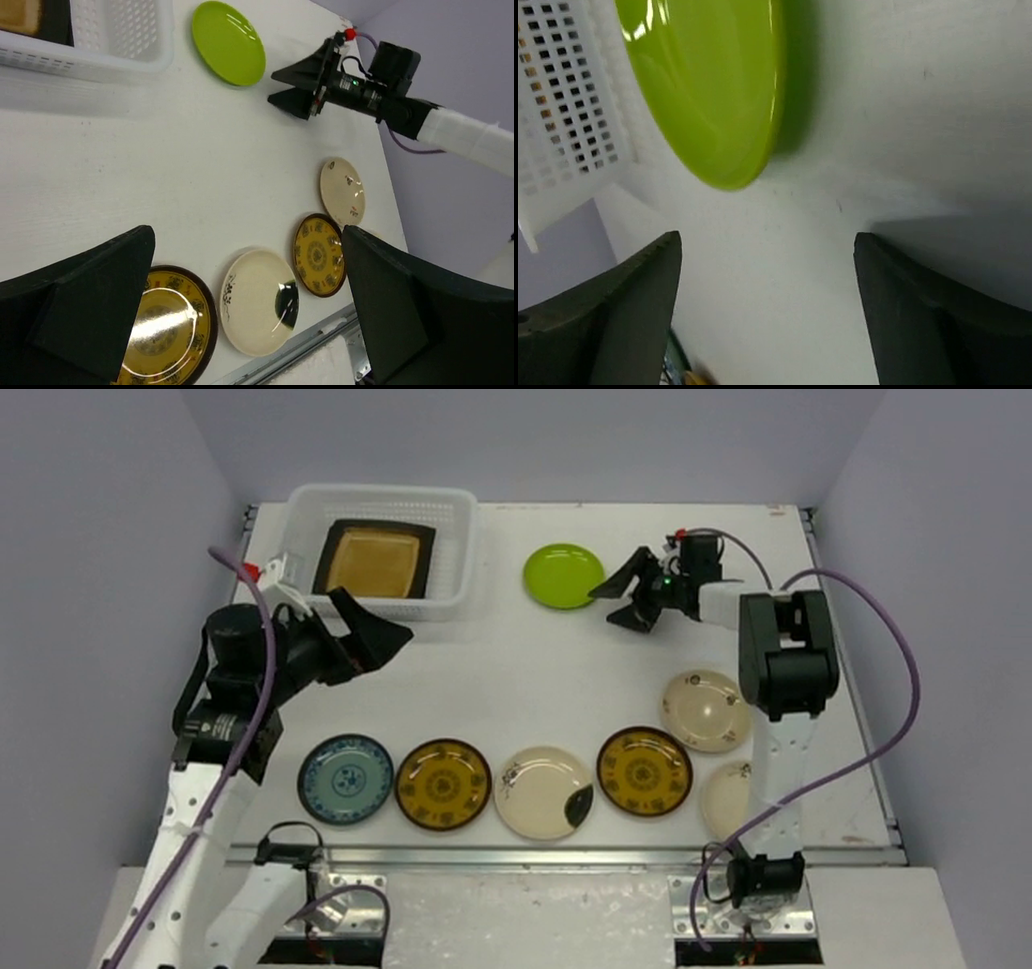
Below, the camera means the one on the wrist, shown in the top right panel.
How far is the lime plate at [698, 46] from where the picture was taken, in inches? 7.7
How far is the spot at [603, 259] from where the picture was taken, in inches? 32.1
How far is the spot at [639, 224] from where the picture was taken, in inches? 18.9
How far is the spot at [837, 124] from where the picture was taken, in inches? 5.6
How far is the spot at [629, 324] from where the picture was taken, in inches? 3.8
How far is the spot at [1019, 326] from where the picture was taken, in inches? 2.6
